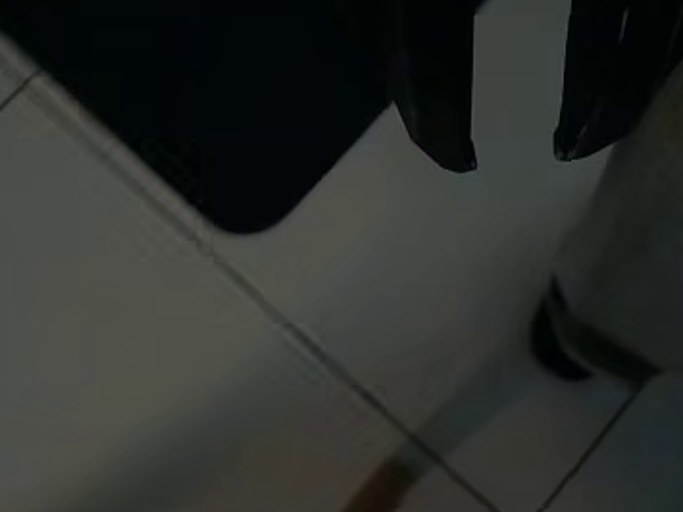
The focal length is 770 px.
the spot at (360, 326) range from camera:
65.7 centimetres.
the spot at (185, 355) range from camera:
67.6 centimetres.
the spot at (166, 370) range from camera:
67.7 centimetres.
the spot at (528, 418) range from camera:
62.0 centimetres.
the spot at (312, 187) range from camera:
68.9 centimetres.
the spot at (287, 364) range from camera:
66.1 centimetres.
